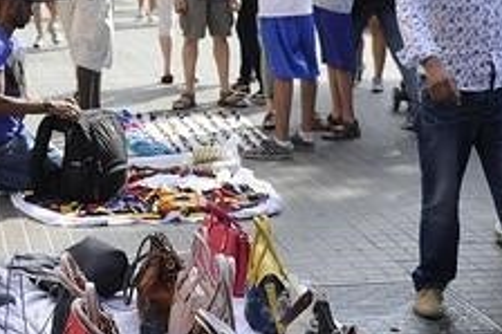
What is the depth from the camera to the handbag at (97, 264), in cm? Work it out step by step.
Edge pixels: (84, 238), (123, 290)
Actual span across the line of sight: about 27.9 cm
Span in the image = sqrt((123 - 84)^2 + (290 - 238)^2) = 65 px
Focal length: about 1430 px
Depth = focal length * actual span / span in the image = 1430 * 27.9 / 65 = 613.8 cm
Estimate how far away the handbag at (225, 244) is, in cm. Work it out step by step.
Edge pixels: (207, 205), (247, 279)
Actual span across the line of sight: about 36.1 cm
Span in the image = sqrt((247 - 207)^2 + (279 - 205)^2) = 84 px
Depth = focal length * actual span / span in the image = 1430 * 36.1 / 84 = 614.6 cm
